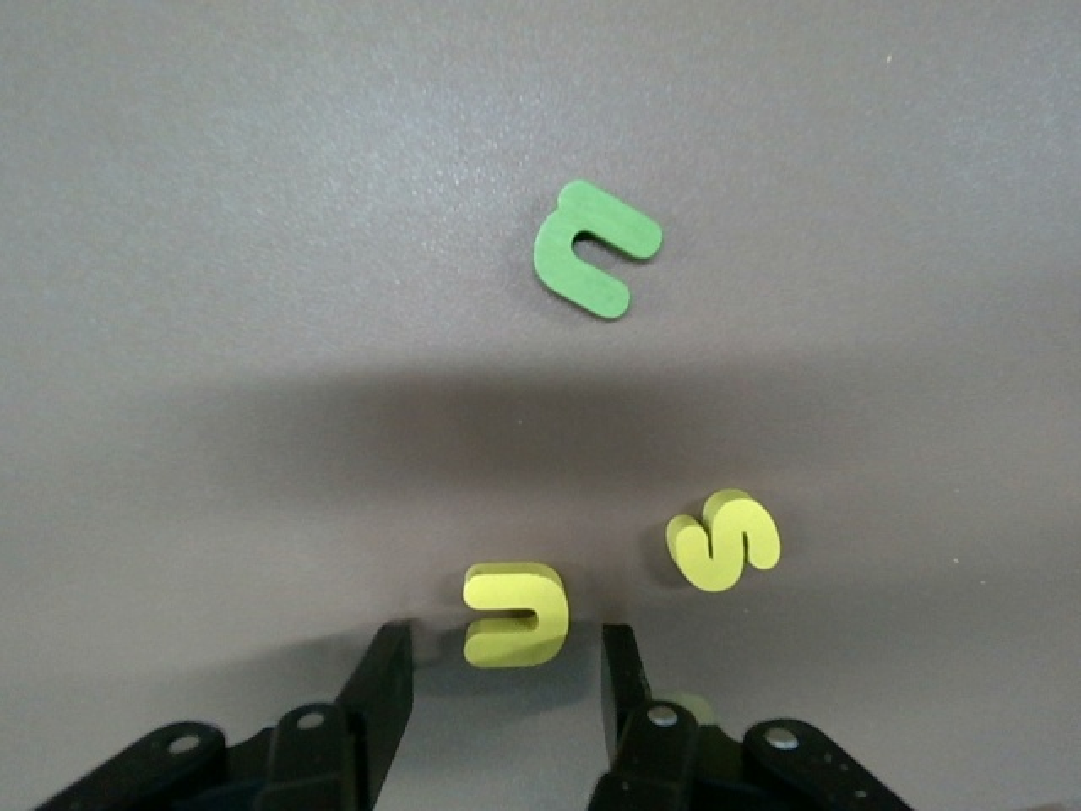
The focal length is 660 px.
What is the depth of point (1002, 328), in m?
0.158
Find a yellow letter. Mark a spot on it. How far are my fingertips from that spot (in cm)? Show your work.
Where the fingertips would meet: pixel (504, 660), depth ≈ 16.4 cm
Yellow letter: pixel (497, 587), depth ≈ 15.1 cm
Forward = object depth − fingertip depth = 15.1 − 16.4 = -1.3 cm
Right of the fingertips ≈ -0.1 cm
Down from the fingertips ≈ -2.2 cm
Distance = √(forward² + right² + down²) = √((-1.3)² + (-0.1)² + (-2.2)²) = 2.6 cm
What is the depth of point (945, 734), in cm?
17.6
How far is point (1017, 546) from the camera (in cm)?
16.9
